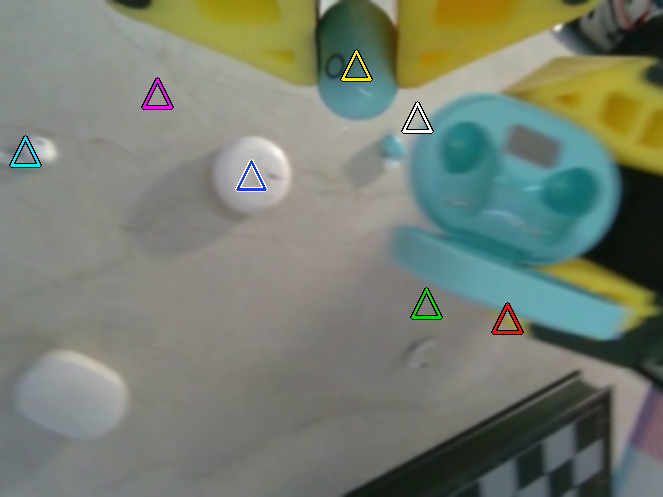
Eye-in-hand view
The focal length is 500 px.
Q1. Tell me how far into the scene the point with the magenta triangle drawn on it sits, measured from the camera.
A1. Roughly 30.6 cm.

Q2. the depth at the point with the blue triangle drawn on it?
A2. Roughly 31.8 cm.

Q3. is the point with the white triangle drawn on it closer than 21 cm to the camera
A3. No.

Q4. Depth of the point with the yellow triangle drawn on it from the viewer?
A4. Roughly 8.4 cm.

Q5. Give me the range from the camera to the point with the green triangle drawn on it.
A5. Roughly 42.2 cm.

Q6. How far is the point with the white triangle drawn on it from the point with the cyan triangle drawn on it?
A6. Roughly 25.9 cm.

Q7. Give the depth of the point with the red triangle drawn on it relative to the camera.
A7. Roughly 14.8 cm.

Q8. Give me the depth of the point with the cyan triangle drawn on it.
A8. Roughly 28.1 cm.

